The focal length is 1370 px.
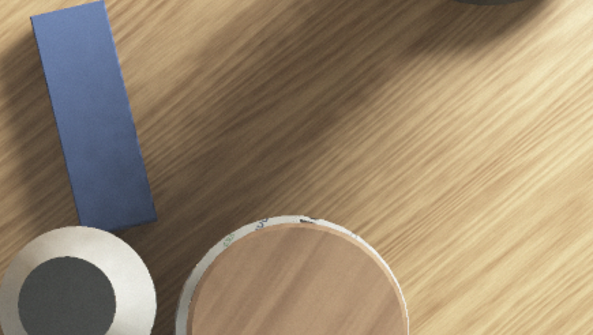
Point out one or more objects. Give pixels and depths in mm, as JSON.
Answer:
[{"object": "jar", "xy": [292, 332], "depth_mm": 482}, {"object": "block", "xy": [93, 117], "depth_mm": 577}]

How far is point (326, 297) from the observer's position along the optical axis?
48.4 centimetres

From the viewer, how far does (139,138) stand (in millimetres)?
597

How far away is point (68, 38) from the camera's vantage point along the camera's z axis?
22.79 inches

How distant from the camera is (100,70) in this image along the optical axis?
57.9 centimetres

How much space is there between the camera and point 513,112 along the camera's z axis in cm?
61.5

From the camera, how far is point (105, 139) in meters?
0.576

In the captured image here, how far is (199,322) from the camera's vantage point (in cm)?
47.9
